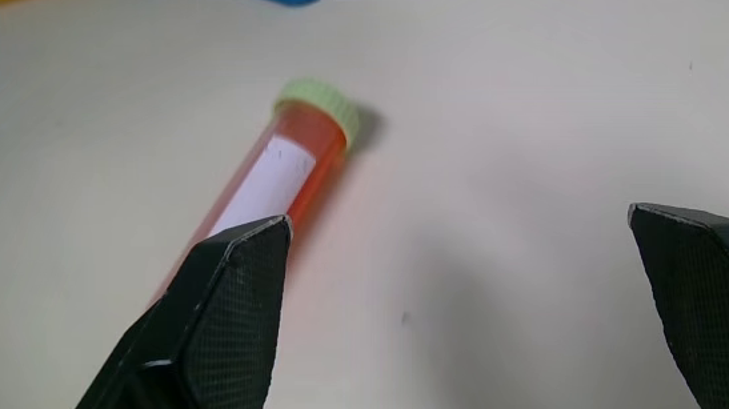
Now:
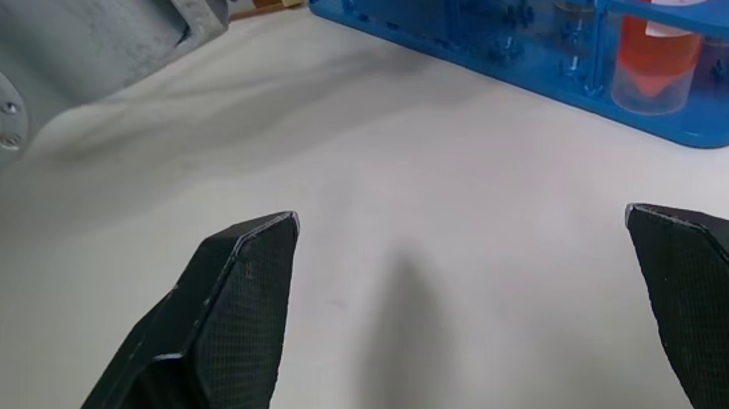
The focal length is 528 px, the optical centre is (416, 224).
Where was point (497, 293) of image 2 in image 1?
[148, 116]
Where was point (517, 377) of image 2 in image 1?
[145, 153]
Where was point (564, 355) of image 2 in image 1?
[172, 138]
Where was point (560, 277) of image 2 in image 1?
[184, 103]
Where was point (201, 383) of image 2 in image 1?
on the gripper
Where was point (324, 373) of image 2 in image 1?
[42, 168]
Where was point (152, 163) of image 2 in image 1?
out of view
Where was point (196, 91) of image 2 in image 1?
out of view
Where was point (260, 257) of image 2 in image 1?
on the gripper
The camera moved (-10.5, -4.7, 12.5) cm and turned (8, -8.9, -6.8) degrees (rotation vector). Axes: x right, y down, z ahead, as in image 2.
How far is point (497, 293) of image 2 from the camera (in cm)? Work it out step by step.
In image 1: (148, 116)
Lens distortion: small
Without the rotation = (148, 116) rotated by (-8, 8.9, 6.8) degrees = (258, 172)
Parallax in x = 258 − 497 = -239 px
Pixels from centre = 258 − 416 = -158 px
Depth = (focal length × move right − pixels from centre × move ahead) ÷ parallax = (528 × (-10.5) − (-158) × 12.5) ÷ (-239) = (-5544 − (-1975)) ÷ (-239) = -3569 ÷ (-239) = 14.9 cm
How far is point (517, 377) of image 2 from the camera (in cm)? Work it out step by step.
In image 1: (145, 153)
Lens distortion: small
Without the rotation = (145, 153) rotated by (-8, 8.9, 6.8) degrees = (249, 205)
Parallax in x = 249 − 517 = -268 px
Pixels from centre = 249 − 416 = -167 px
Depth = (focal length × move right − pixels from centre × move ahead) ÷ parallax = (528 × (-10.5) − (-167) × 12.5) ÷ (-268) = (-5544 − (-2087.5)) ÷ (-268) = -3456.5 ÷ (-268) = 12.9 cm
